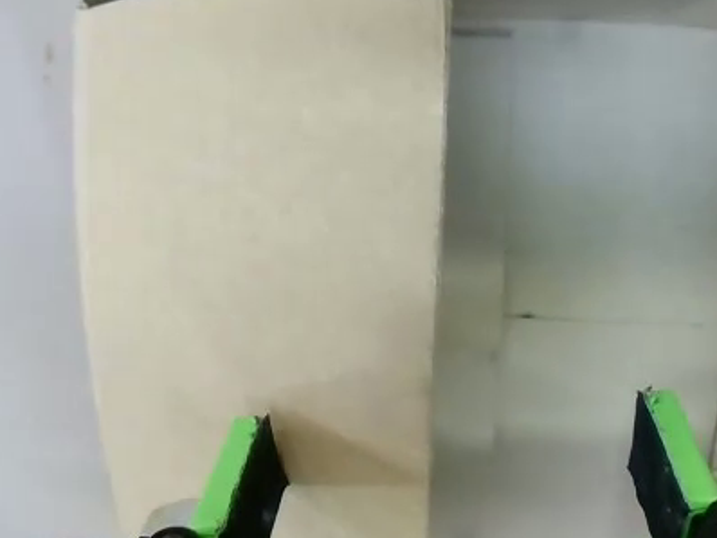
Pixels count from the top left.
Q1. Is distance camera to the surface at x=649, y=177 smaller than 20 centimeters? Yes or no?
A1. no

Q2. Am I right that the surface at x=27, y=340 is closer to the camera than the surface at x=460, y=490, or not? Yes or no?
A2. no

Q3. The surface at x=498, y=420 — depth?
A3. about 27.9 centimeters

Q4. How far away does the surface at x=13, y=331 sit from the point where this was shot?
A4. about 34.5 centimeters

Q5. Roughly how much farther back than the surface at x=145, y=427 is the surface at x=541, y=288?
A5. about 7.0 centimeters

